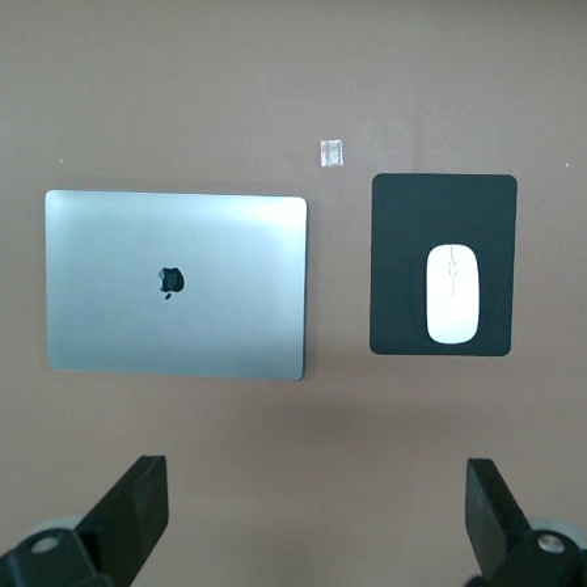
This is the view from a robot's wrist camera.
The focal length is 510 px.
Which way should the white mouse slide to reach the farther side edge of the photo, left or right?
left
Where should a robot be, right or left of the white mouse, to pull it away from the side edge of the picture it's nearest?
left
